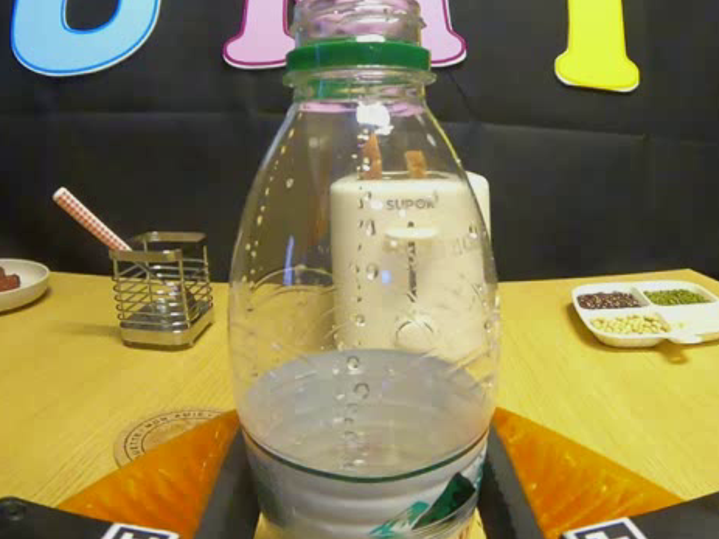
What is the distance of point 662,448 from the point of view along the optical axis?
0.250m

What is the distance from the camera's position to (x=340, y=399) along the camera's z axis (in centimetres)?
10.4

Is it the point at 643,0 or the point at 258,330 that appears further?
the point at 643,0

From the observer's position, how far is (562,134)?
66.6 centimetres

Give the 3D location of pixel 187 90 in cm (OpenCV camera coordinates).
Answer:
(-24.4, -27.9, 64.1)

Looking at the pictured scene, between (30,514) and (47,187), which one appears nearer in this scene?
(30,514)

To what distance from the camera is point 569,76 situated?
0.643 m

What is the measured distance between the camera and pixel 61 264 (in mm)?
732

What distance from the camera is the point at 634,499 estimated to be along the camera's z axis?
0.091 metres

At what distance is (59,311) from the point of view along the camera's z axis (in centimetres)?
50.3

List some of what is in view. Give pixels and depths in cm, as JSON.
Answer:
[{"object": "bottle", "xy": [367, 323], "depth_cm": 10.2}]

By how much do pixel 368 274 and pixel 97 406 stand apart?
303mm

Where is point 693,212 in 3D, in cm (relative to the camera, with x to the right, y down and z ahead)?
(55.2, -9.0, 70.9)

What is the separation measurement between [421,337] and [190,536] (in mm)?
70

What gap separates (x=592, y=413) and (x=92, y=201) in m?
0.720

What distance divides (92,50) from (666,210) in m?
0.944

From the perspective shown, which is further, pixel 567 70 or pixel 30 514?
pixel 567 70

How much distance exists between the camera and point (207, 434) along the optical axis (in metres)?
0.137
